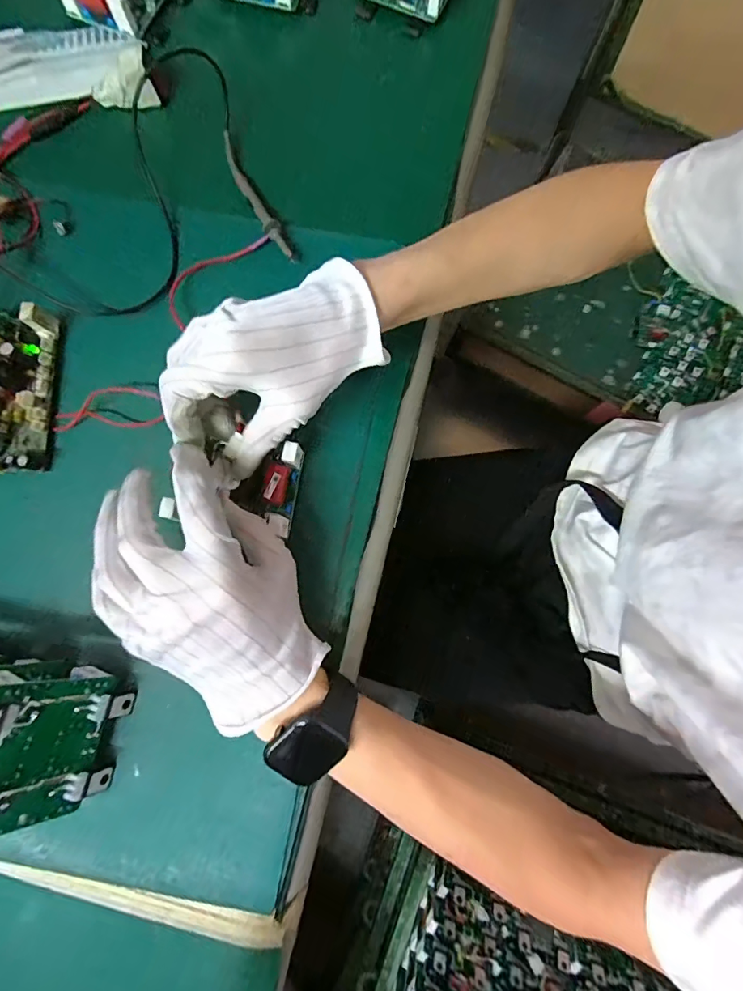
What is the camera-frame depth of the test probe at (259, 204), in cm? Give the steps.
Opposite edges: (223, 133), (295, 260)
Physical span across the view ≈ 11.7 cm
Span in pixels = √((295 − 223)² + (260 − 133)²) = 146 px
Focal length ≈ 460 px
Depth = focal length × physical span / span in pixels = 460 × 11.7 / 146 = 36.9 cm
